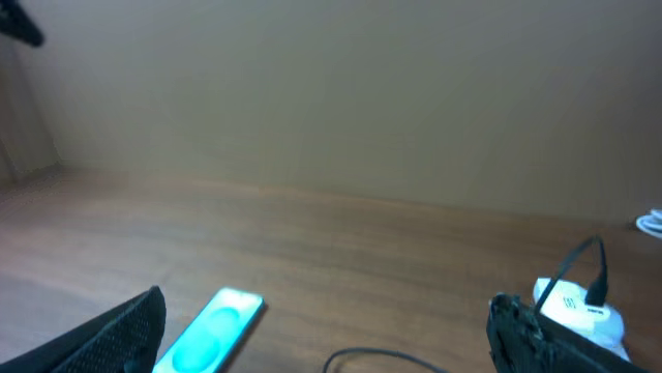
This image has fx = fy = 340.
Q1. My fingers need to get to the socket @ (579, 310). Left or right, up or down, forward or back, by how much each, in millimeters?
A1. 252 right, 181 down, 182 forward

Q2. Shift the hand to face the phone @ (212, 332): how much over and up or down, in millimeters?
A2. 135 left, 244 down

Q3. Determine the axial distance between the fingertips and the phone @ (212, 332). Use millimeters. Just the number.
A3. 209

